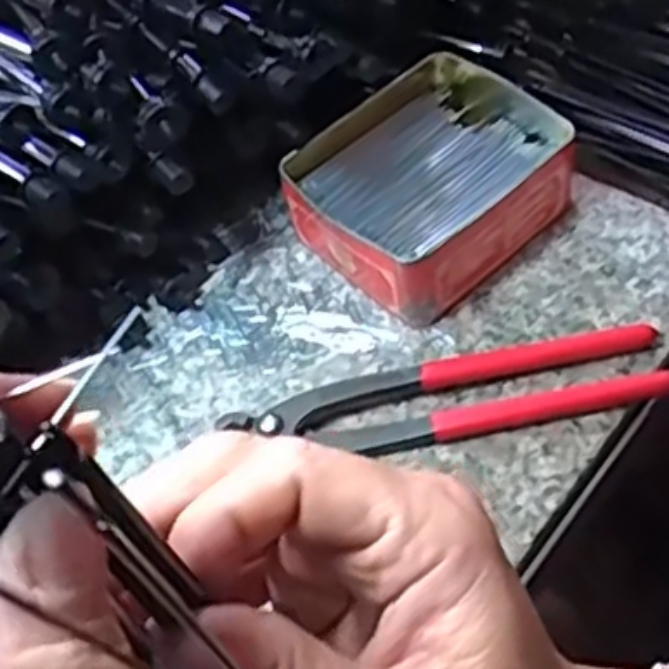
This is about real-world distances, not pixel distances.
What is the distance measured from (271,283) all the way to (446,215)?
94 mm

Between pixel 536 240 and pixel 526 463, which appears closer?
pixel 526 463

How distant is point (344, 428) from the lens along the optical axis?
0.449 metres

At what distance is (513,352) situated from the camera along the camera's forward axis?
0.451 meters

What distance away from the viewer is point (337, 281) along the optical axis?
1.625ft

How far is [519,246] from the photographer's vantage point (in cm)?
48.8

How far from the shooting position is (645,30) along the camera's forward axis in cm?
58.0

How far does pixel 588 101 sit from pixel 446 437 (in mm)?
236

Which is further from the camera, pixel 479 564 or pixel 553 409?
pixel 553 409

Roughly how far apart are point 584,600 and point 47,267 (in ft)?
2.546

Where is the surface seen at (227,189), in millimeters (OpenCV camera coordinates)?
(-53, -73, 502)

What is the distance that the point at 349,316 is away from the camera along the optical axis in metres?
0.483

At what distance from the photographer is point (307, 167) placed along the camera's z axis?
0.491 m

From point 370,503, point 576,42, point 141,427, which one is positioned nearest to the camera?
point 370,503

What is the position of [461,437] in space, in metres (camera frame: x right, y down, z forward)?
(0.055, 0.045, 0.433)

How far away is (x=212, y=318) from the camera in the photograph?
495 mm

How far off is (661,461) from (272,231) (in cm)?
63.3

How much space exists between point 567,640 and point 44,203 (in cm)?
82.2

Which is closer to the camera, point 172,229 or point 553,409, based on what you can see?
point 553,409

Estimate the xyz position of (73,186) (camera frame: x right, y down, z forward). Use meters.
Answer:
(-0.111, -0.063, 0.431)

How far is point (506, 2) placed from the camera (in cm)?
64.0

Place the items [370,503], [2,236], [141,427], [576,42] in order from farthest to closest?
1. [576,42]
2. [141,427]
3. [2,236]
4. [370,503]

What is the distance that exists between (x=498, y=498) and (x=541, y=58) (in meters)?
0.297
